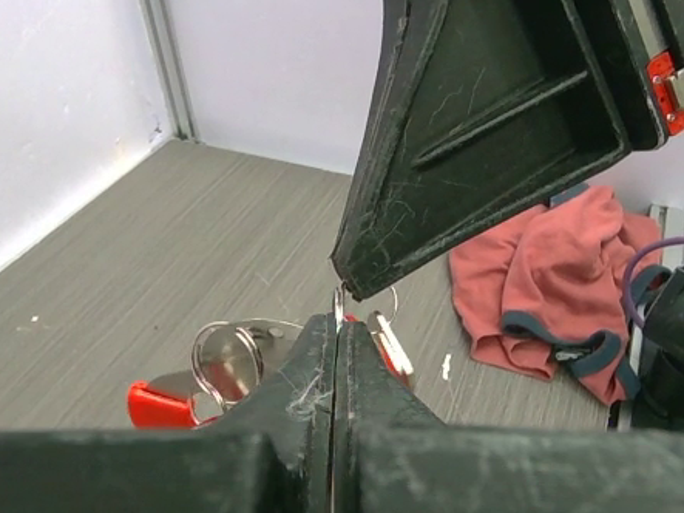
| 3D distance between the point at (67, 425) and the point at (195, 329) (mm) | 154 |
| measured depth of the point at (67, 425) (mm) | 559 |
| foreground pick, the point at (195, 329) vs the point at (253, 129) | point at (195, 329) |
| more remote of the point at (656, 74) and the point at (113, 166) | point at (113, 166) |
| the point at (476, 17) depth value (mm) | 149 |
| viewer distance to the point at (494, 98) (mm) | 155 |
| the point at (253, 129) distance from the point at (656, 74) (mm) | 863 |
